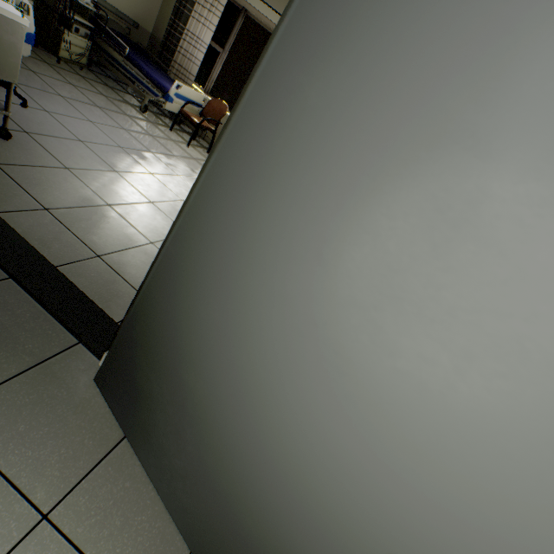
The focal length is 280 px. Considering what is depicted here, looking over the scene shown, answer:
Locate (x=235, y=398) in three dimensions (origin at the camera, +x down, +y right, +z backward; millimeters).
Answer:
(371, -125, -845)

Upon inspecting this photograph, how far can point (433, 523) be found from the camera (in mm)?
595

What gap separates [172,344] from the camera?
0.97m

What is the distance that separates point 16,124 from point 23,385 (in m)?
2.52

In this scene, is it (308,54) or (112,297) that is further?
(112,297)

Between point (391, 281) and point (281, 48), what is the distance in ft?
1.94

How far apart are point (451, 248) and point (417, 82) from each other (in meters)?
0.32

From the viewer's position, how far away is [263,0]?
16.3 ft

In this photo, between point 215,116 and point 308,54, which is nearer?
point 308,54

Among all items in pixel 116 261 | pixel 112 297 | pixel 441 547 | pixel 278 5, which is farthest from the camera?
pixel 278 5

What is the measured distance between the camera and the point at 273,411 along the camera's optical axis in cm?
78

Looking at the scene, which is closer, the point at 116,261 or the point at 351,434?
the point at 351,434

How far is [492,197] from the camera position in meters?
0.48

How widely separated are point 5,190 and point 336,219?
2302 millimetres

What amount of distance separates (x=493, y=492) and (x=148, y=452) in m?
1.15

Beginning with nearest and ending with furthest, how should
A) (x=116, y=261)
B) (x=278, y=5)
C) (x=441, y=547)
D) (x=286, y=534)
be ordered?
1. (x=441, y=547)
2. (x=286, y=534)
3. (x=116, y=261)
4. (x=278, y=5)

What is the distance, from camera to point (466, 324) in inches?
20.6

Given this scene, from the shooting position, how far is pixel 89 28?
4.35m

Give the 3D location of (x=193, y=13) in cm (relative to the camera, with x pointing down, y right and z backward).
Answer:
(-499, -158, -525)

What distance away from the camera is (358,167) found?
1.94ft

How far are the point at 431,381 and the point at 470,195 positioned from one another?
37 centimetres

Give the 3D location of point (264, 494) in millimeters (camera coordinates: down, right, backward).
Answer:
(653, -38, -831)

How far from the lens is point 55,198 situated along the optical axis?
2.04m
